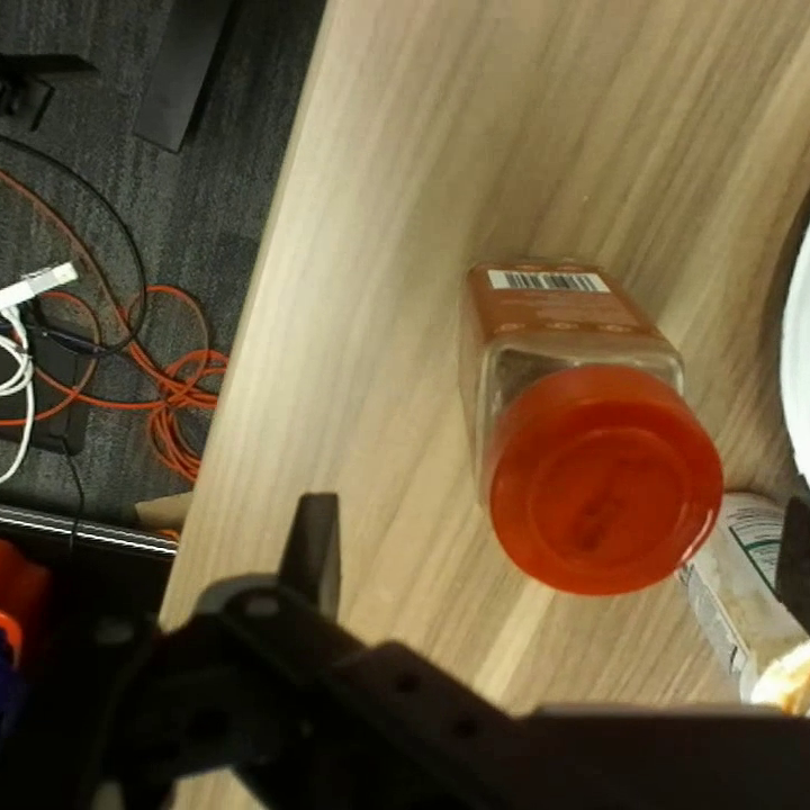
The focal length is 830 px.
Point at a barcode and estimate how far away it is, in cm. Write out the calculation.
Location: (581, 282)
Endpoints: (489, 279), (604, 283)
Size in pixels = √((604 - 489)² + (283 - 279)²) = 115 px
Physical size ≈ 3.0 cm
Distance from the camera = focal length · physical size / size in pixels = 830 · 3.0 / 115 = 21.7 cm
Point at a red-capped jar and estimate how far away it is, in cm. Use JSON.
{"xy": [596, 457], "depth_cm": 14.9}
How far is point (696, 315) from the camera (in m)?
0.250
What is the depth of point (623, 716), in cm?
9.7
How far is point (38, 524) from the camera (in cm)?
145.2
